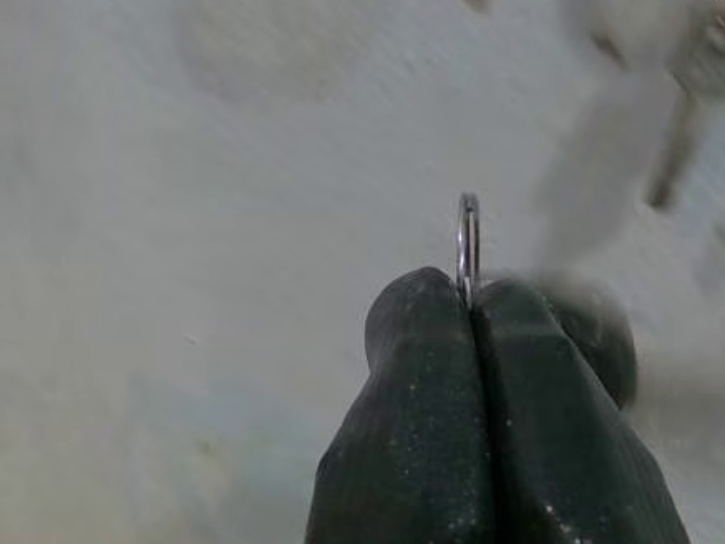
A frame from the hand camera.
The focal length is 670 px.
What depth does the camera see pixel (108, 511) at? 41.5 centimeters
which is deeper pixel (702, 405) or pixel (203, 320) pixel (203, 320)
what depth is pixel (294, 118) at 22.2 centimeters
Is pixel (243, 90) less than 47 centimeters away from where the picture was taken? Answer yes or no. yes
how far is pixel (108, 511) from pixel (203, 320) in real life 19.7 centimeters
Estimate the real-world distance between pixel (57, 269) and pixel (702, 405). 29.3 centimeters
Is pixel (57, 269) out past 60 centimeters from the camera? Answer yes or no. no
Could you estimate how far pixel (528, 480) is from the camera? 5.8 centimeters
